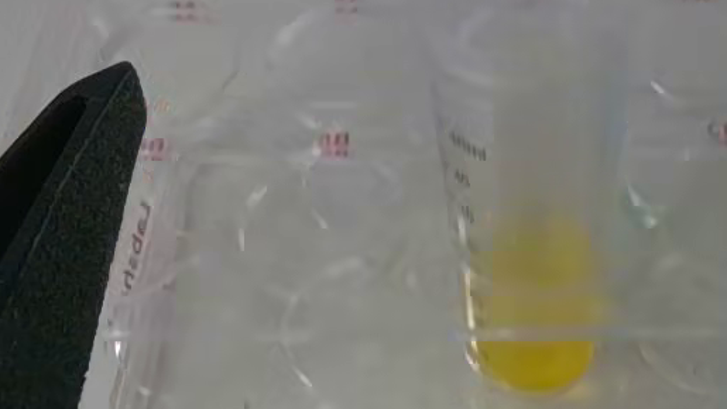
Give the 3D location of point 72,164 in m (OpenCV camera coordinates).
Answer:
(-0.030, -0.004, 0.098)

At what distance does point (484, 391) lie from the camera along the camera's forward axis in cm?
22.3

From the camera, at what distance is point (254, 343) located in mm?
236

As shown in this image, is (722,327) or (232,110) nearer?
(722,327)

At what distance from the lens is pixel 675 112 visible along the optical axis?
0.254 meters

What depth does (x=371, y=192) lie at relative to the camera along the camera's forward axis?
25.4cm

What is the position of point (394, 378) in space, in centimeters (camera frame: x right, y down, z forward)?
(0.8, 4.2, 22.7)

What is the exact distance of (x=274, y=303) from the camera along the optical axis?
240 millimetres

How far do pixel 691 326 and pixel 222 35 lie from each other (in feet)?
0.548

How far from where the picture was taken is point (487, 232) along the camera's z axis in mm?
157

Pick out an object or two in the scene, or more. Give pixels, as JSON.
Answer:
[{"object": "clear tube rack", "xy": [220, 295]}]

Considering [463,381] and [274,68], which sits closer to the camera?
[463,381]

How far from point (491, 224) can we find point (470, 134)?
23 mm

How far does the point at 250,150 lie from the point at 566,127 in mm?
143

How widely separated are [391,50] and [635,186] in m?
0.086

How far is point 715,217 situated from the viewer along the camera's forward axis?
0.235m

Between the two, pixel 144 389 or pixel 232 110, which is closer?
pixel 144 389

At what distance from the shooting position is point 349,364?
23.0cm
